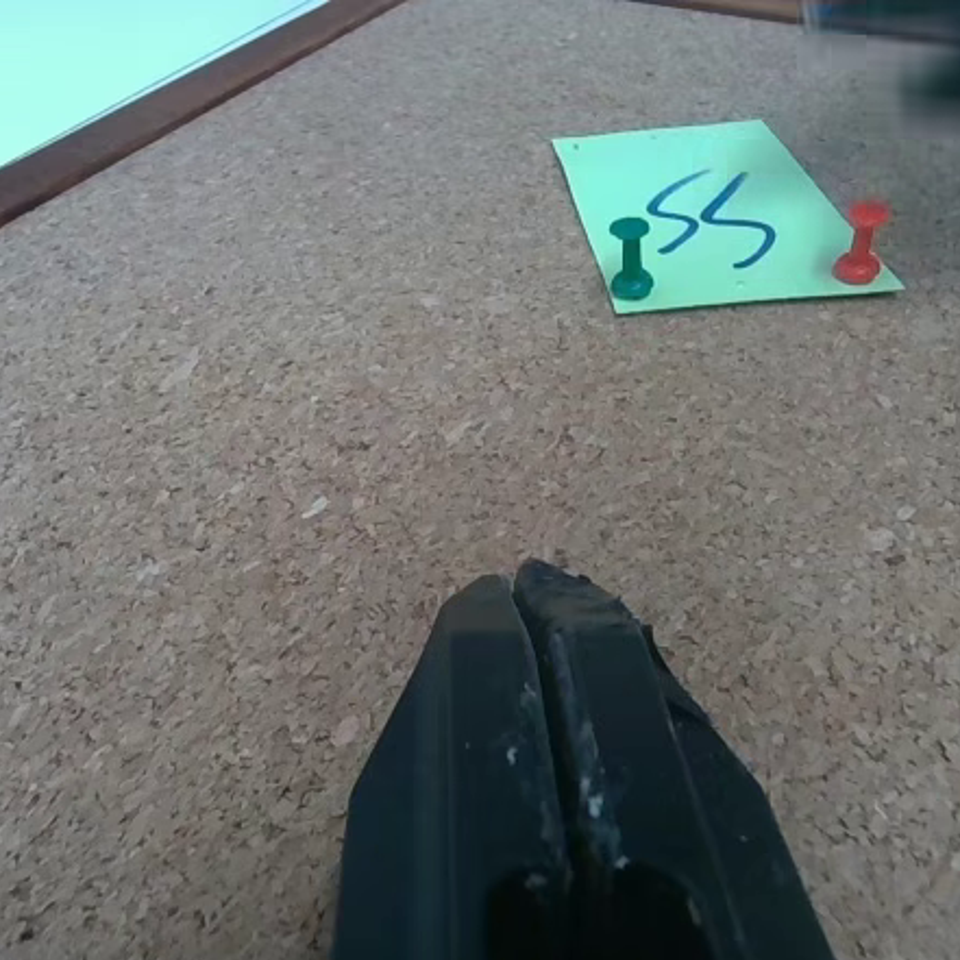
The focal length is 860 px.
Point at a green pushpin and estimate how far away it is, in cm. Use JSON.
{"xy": [634, 281], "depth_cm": 15.6}
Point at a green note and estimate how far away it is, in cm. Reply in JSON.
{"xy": [745, 229], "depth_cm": 17.1}
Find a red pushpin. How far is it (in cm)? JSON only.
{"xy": [856, 266], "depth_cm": 15.5}
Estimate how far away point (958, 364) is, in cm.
14.0
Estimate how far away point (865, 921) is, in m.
0.083
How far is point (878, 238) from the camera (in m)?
0.168
